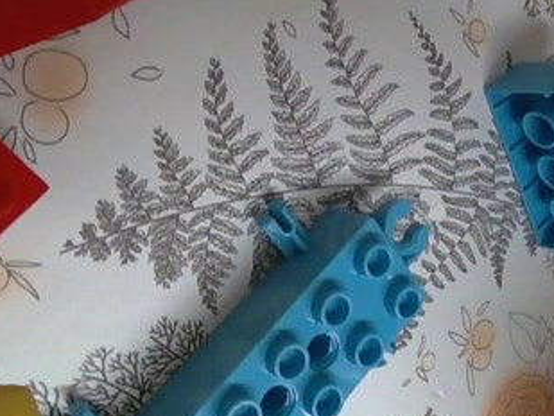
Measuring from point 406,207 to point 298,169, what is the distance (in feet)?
0.102

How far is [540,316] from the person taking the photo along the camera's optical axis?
9.62 inches

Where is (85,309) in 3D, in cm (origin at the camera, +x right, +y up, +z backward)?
(-4.2, -2.2, -16.3)

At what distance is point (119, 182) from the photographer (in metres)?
0.162

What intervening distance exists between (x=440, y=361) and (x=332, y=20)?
0.368ft

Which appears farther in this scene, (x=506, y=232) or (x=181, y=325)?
(x=506, y=232)

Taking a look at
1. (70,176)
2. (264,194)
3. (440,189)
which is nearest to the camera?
(70,176)

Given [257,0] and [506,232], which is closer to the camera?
[257,0]

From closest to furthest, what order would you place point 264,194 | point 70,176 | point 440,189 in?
1. point 70,176
2. point 264,194
3. point 440,189

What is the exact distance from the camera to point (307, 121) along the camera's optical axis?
184 mm

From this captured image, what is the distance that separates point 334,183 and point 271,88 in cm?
3.2

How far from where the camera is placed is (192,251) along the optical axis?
17.3 cm

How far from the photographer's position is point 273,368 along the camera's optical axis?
16.3 cm

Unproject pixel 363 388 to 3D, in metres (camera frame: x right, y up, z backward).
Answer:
(0.025, -0.052, -0.206)

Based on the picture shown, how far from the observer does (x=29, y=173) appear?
134 millimetres

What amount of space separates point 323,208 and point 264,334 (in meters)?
0.041

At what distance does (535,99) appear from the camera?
0.208 m

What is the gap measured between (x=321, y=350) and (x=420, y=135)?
0.231 ft

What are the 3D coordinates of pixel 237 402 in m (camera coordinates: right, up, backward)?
(-0.008, -0.042, -0.159)

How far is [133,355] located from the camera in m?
0.170

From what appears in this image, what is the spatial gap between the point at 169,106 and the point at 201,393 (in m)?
0.065

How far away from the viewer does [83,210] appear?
15.9cm

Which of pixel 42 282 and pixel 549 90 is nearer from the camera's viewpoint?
pixel 42 282
